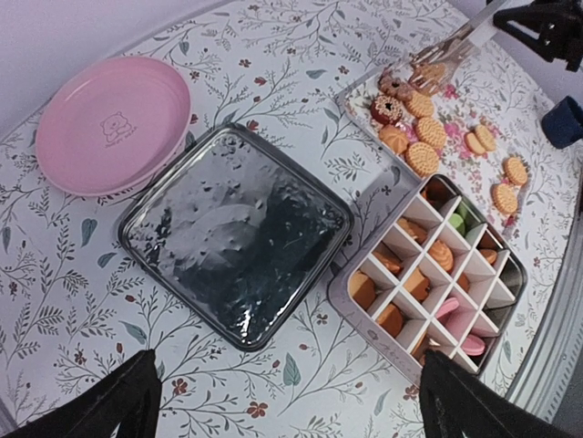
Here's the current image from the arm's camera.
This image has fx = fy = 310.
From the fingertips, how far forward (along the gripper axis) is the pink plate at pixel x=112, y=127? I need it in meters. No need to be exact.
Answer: 0.27 m.
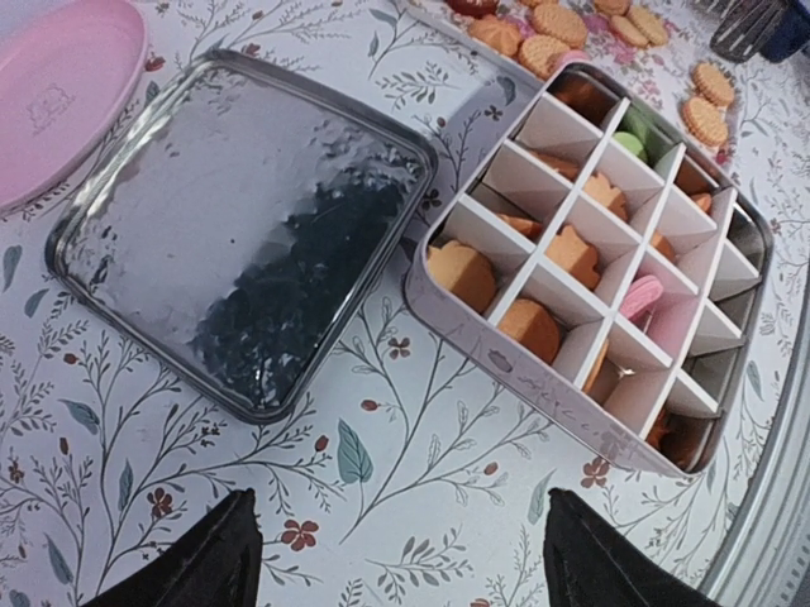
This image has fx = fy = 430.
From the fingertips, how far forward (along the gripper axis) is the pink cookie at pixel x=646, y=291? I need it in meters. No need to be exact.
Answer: 0.12 m.
